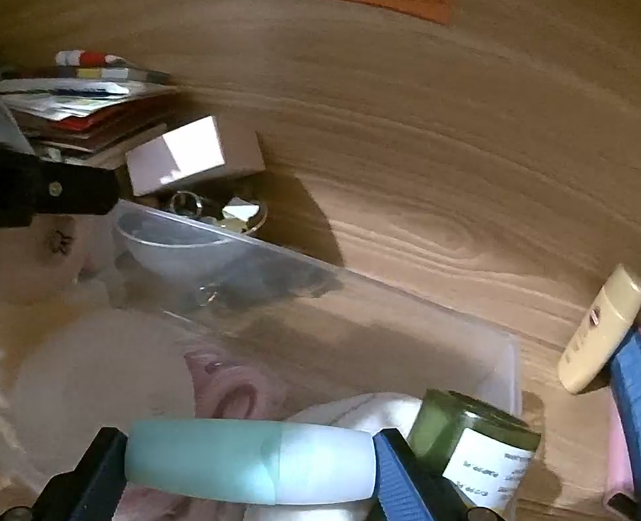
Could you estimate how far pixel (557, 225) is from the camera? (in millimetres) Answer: 261 millimetres
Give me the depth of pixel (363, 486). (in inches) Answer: 3.9 inches
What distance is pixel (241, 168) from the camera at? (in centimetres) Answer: 25.7 centimetres
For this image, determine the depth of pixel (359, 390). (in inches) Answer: 9.0 inches
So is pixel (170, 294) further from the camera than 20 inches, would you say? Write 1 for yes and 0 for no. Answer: 0
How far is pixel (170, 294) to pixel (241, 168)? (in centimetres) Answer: 9.3 centimetres
